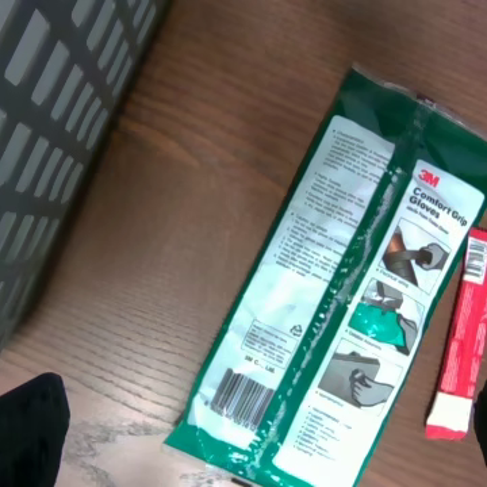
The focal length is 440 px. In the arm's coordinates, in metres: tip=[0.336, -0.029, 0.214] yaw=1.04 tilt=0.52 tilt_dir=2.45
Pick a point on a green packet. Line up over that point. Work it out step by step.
Green packet: pixel (299, 380)
Spot straight below the gripper: (238, 310)
Gap right in the picture ≈ 0.044 m
Gap up in the picture ≈ -0.049 m
Picture right, in the arm's axes = (cos(yaw), sin(yaw)) = (cos(1.04), sin(1.04)) = (0.506, 0.862)
Picture up, in the arm's axes = (-sin(yaw), cos(yaw)) = (-0.862, 0.506)
Move = gap right × picture right + gap up × picture up = 0.044 × (0.506, 0.862) + (-0.049) × (-0.862, 0.506) = (0.065, 0.013) m
New position = tip + move = (0.336, -0.029) + (0.065, 0.013) = (0.401, -0.016) m
Distance to move = √(0.065² + 0.013²) = 0.066 m
Lined up to begin with (within 0.02 m)? 0.066 ≥ 0.02, so no
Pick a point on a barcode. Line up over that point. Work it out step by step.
Barcode: pixel (242, 397)
Spot straight below the gripper: (238, 310)
Gap right in the picture ≈ 0.004 m
Gap up in the picture ≈ -0.059 m
Picture right, in the arm's axes = (cos(yaw), sin(yaw)) = (cos(1.04), sin(1.04)) = (0.506, 0.862)
Picture up, in the arm's axes = (-sin(yaw), cos(yaw)) = (-0.862, 0.506)
Move = gap right × picture right + gap up × picture up = 0.004 × (0.506, 0.862) + (-0.059) × (-0.862, 0.506) = (0.053, -0.026) m
New position = tip + move = (0.336, -0.029) + (0.053, -0.026) = (0.389, -0.055) m
Distance to move = √(0.053² + (-0.026)²) = 0.059 m
Lined up to begin with (within 0.02 m)? 0.059 ≥ 0.02, so no
